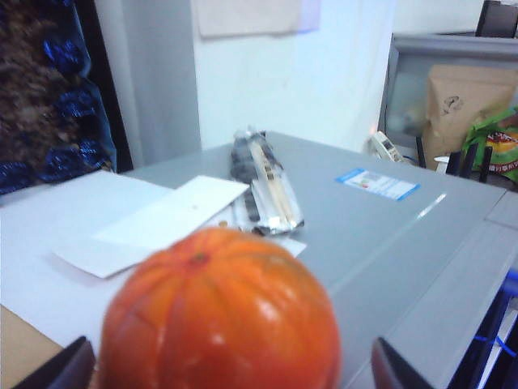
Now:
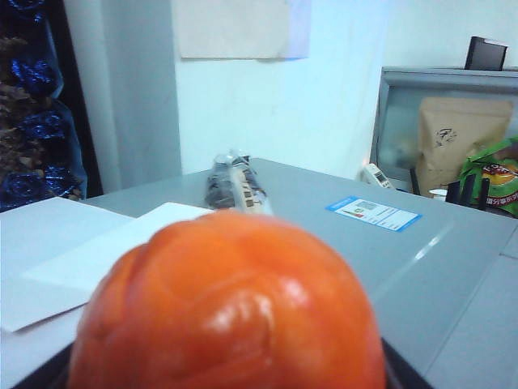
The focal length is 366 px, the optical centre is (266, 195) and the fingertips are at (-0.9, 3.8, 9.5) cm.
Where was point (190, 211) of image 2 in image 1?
[219, 184]
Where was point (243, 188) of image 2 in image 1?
[263, 162]
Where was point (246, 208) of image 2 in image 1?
[267, 181]
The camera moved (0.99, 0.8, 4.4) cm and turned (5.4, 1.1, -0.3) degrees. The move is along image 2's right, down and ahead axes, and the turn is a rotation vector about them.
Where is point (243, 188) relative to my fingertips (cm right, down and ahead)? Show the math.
Match in image 1: (263, 162)
Lens distortion: small
Without the rotation = (263, 162) rotated by (-5.4, -1.1, 0.3) degrees = (256, 197)
Parallax in x = 256 − 243 = 13 px
Pixels from centre = 256 − 266 = -10 px
Depth = (focal length × move right − pixels from centre × move ahead) ÷ parallax = (366 × 0.99 − (-10) × 4.4) ÷ 13 = (362.34 − (-44)) ÷ 13 = 406.34 ÷ 13 = 31.3 cm
Right of the camera = (x − centre x) × depth ÷ focal length = (243 − 266) × 31.3 ÷ 366 = -2.0 cm
Down from the camera = (y − centre y) × depth ÷ focal length = (188 − 195) × 31.3 ÷ 366 = -0.6 cm
From the fingertips = (right, down, depth) − fingertips = (-2.0, -0.6, 31.3) − (-0.9, 3.8, 9.5) = (-1.1, -4.4, 21.8) cm
Would the fingertips close on that exact spot? no
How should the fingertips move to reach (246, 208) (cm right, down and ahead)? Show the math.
Match in image 1: (267, 181)
Lens distortion: small
Without the rotation = (267, 181) rotated by (-5.4, -1.1, 0.3) degrees = (260, 216)
Parallax in x = 260 − 246 = 14 px
Pixels from centre = 260 − 266 = -6 px
Depth = (focal length × move right − pixels from centre × move ahead) ÷ parallax = (366 × 0.99 − (-6) × 4.4) ÷ 14 = (362.34 − (-26.4)) ÷ 14 = 388.74 ÷ 14 = 27.8 cm
Right of the camera = (x − centre x) × depth ÷ focal length = (246 − 266) × 27.8 ÷ 366 = -1.5 cm
Down from the camera = (y − centre y) × depth ÷ focal length = (208 − 195) × 27.8 ÷ 366 = 1.0 cm
From the fingertips = (right, down, depth) − fingertips = (-1.5, 1.0, 27.8) − (-0.9, 3.8, 9.5) = (-0.6, -2.8, 18.3) cm
Would the fingertips close on that exact spot? no
